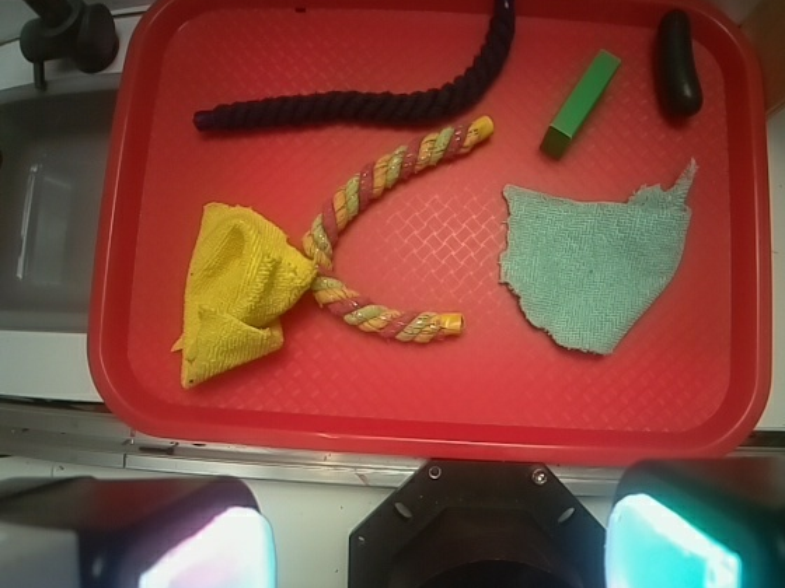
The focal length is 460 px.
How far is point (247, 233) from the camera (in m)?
0.260
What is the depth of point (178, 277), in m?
0.286
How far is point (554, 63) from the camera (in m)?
0.295
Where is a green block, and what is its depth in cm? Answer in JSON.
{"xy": [581, 104], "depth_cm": 27.2}
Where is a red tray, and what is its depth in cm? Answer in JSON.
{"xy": [422, 409], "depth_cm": 28.2}
